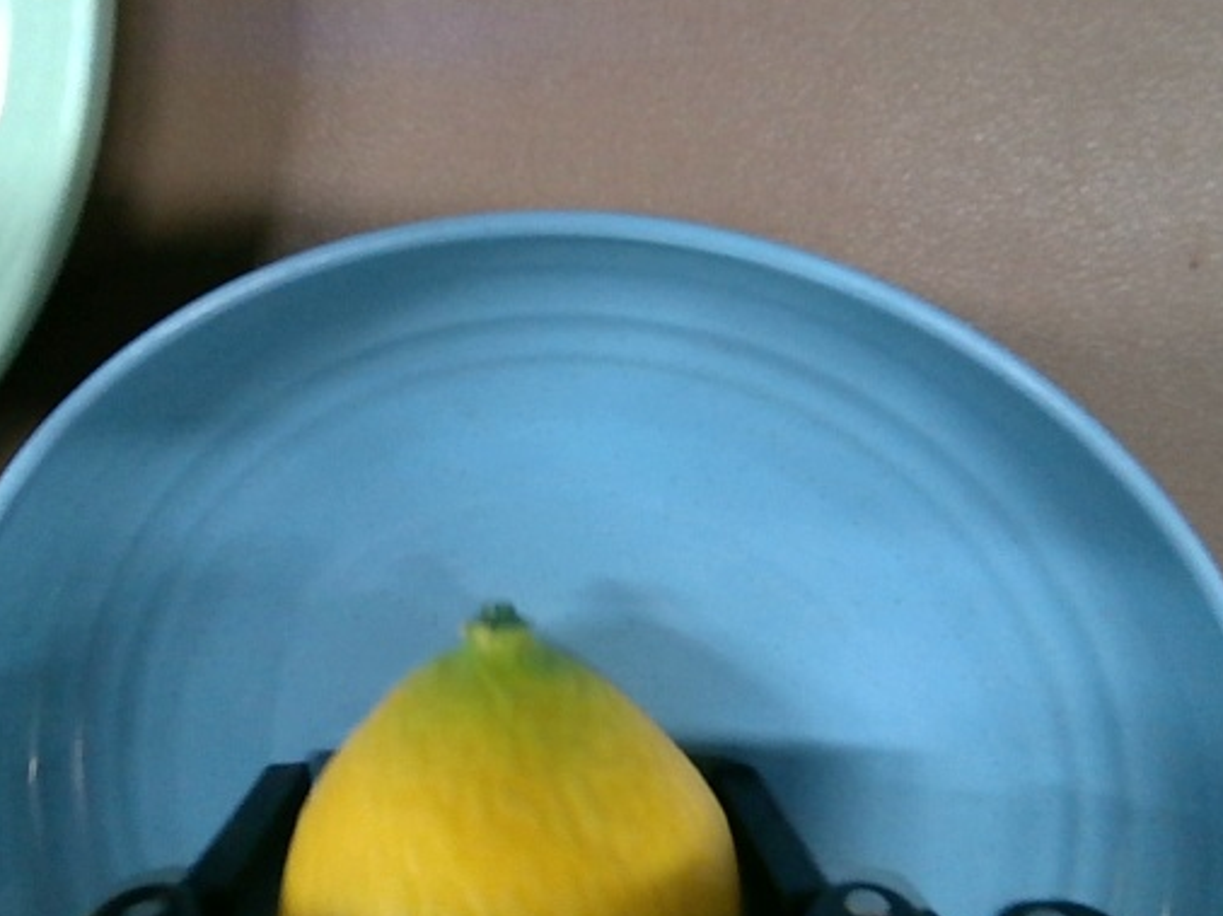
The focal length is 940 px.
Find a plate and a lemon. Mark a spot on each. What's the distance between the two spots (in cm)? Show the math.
Plate: pixel (827, 530), depth ≈ 13.7 cm
Lemon: pixel (511, 856), depth ≈ 10.0 cm
Gap in the image plane ≈ 5.4 cm
Depth gap = 13.7 - 10.0 = 3.7 cm
Distance = sqrt(gap in the image plane^2 + depth gap^2) = sqrt(5.4^2 + 3.7^2) = 6.5 cm
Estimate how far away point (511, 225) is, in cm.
12.4
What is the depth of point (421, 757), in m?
0.11
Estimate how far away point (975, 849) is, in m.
0.14
